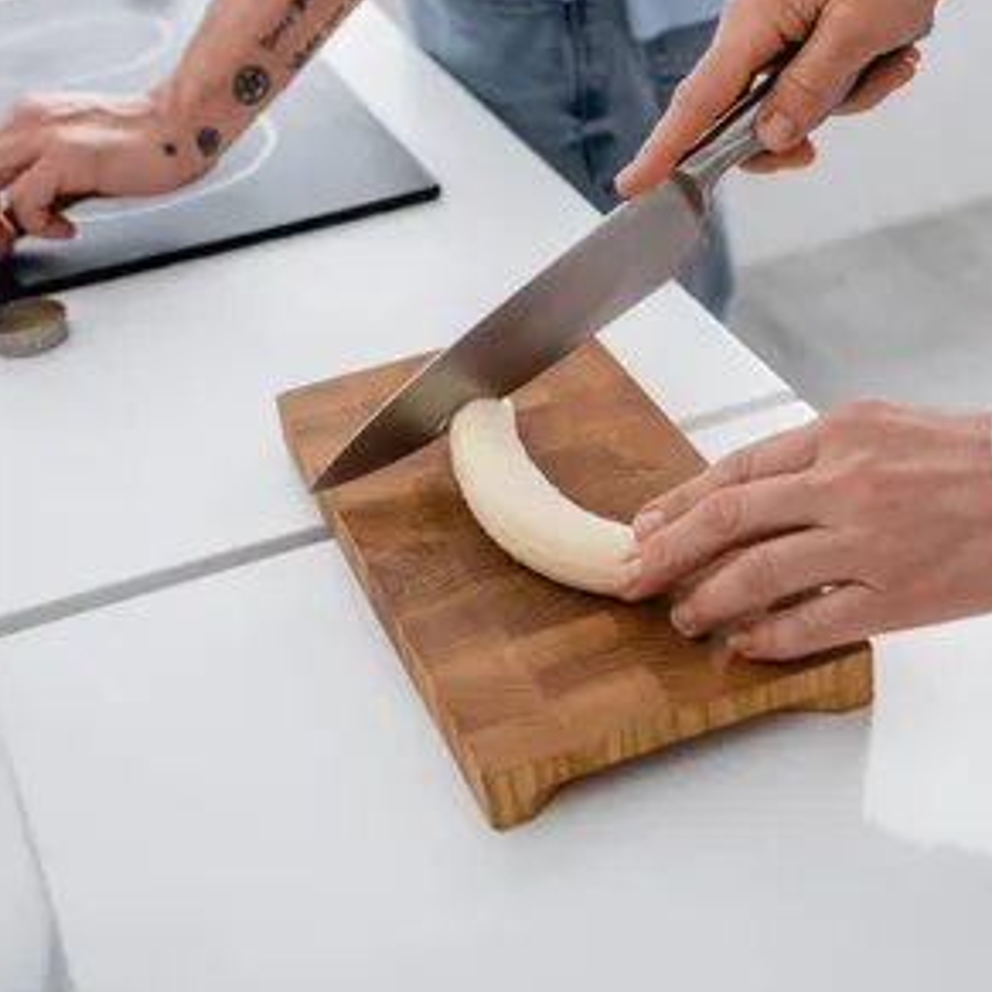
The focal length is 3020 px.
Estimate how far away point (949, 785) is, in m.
1.397
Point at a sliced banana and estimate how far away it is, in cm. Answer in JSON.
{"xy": [533, 506], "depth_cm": 148.3}
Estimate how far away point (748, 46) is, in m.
1.635
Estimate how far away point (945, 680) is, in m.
1.452
